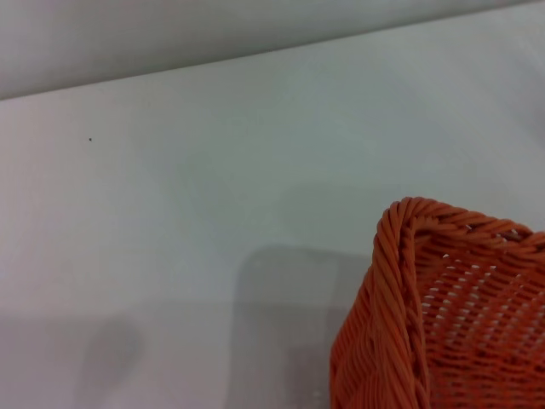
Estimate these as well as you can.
Input: Depth ordering question: the spot at pixel <78, 250> in front of the spot at pixel <366, 140> relative to the camera? Reply YES or NO.
Output: YES
Input: The spot at pixel <495, 120> and the spot at pixel <312, 333>: which is further from the camera?
Output: The spot at pixel <495, 120>, it's more distant.
Input: Please tell me whether the spot at pixel <335, 200> or the spot at pixel <461, 84> is farther from the camera.
Output: The spot at pixel <461, 84> is the farther one.
Input: Estimate how far the spot at pixel <312, 333> lies from the spot at pixel <519, 348> in the physical scene.
Output: Approximately 0.113 metres.
